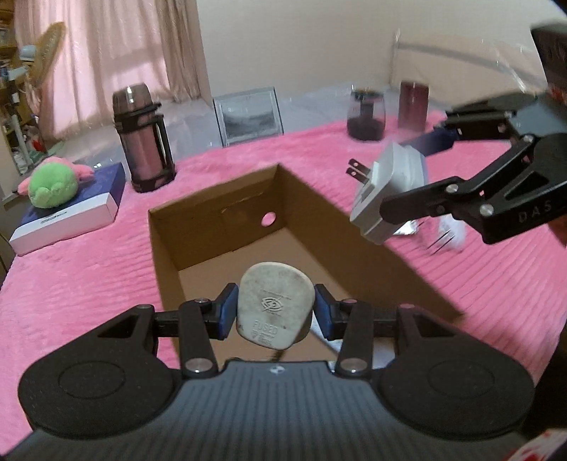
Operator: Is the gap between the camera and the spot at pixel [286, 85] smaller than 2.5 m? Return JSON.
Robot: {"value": true}
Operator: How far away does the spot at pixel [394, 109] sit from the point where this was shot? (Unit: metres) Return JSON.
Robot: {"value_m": 1.089}
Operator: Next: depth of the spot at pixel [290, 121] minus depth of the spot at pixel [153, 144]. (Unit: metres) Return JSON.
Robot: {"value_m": 0.361}
